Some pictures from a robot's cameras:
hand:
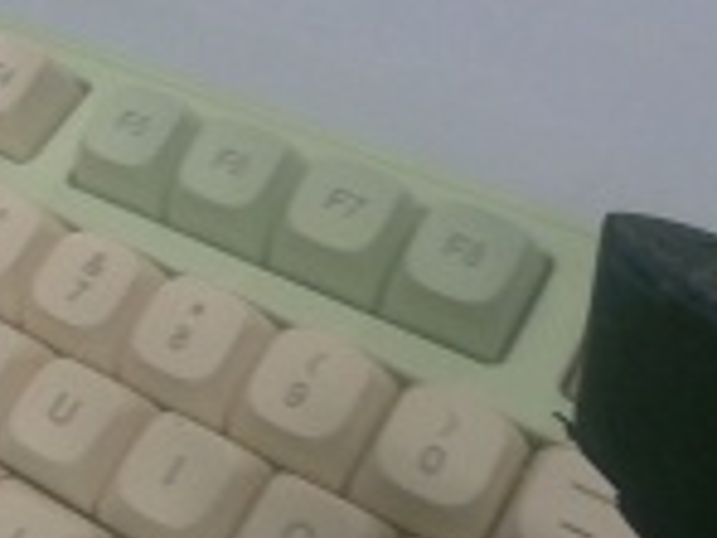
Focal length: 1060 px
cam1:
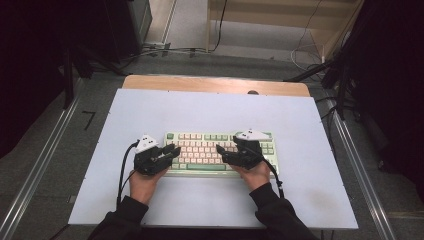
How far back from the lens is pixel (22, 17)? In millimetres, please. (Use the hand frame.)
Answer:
roughly 243 mm
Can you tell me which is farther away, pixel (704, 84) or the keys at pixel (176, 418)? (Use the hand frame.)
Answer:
pixel (704, 84)
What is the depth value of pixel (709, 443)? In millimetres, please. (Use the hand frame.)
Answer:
roughly 88 mm
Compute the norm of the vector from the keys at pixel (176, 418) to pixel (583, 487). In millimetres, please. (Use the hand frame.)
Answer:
roughly 52 mm
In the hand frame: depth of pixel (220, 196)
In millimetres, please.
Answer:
roughly 157 mm
